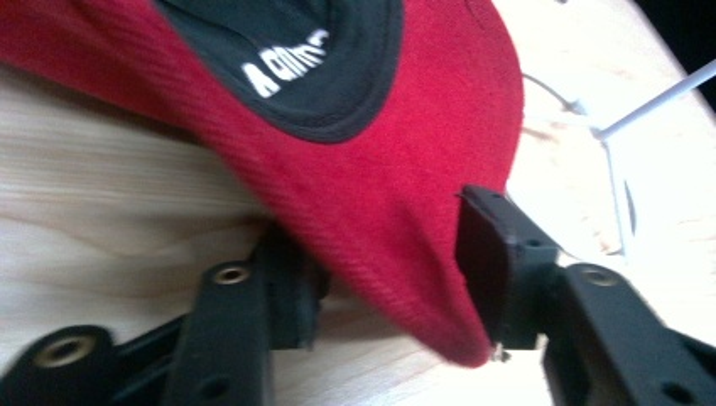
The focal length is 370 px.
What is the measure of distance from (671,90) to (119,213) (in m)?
0.23

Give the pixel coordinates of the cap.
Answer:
(372,195)

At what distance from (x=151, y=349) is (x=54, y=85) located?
8.7 centimetres

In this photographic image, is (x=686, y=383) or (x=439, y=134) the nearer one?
(x=686, y=383)

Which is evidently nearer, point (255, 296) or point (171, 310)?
point (255, 296)

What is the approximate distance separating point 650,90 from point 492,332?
0.46m

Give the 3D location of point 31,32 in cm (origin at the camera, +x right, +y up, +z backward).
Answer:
(-6.8, 3.5, -7.6)

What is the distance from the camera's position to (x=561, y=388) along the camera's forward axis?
0.07 metres

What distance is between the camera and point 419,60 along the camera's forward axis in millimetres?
178

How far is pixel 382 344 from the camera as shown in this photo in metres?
0.12

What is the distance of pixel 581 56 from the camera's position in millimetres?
334

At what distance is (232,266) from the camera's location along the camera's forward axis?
7.2 centimetres

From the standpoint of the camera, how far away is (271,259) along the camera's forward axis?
7.6 cm

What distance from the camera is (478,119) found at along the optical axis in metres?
0.18

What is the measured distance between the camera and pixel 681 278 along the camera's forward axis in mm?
240

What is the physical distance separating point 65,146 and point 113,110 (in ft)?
0.06

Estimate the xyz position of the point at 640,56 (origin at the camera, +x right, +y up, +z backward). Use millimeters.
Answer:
(342, 178, -440)

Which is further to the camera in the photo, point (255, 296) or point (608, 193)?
point (608, 193)
